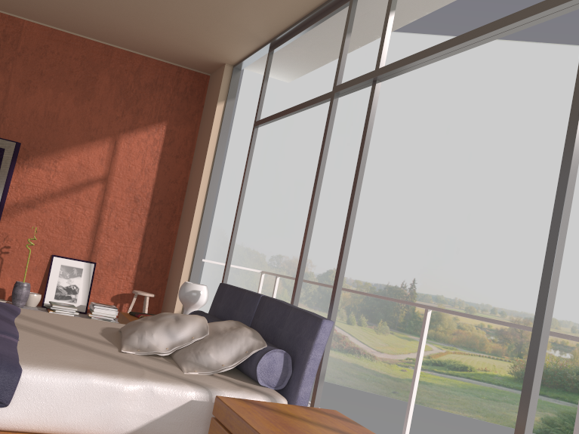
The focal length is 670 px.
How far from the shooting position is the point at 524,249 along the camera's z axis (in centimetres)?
2209

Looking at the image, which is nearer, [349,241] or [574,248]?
[349,241]

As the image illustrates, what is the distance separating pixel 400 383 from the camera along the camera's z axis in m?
22.6

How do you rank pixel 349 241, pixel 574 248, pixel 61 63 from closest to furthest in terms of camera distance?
pixel 349 241 < pixel 61 63 < pixel 574 248

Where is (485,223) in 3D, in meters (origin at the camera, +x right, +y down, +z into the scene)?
(6.55, 0.23, 22.53)

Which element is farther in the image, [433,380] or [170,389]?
[433,380]

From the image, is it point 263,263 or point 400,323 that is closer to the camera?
point 400,323

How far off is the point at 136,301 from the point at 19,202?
161 centimetres

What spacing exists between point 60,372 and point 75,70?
515cm

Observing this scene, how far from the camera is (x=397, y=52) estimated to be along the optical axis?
953 inches

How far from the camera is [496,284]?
2219 cm

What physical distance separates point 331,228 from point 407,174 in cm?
326

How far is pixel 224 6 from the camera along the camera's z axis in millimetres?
5523

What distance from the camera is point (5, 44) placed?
6.80 m

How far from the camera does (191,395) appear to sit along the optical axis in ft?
9.10

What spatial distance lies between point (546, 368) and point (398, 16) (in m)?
19.0

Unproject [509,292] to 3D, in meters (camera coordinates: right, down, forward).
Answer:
(7.18, 2.47, 22.04)

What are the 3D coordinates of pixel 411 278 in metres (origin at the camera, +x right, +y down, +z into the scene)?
(4.18, 2.09, 22.97)

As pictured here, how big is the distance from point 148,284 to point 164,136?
1.65 m

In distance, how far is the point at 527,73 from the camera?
2284 cm

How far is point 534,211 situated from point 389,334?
6.26 m

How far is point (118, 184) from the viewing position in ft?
23.7

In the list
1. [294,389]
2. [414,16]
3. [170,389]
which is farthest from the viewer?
[414,16]
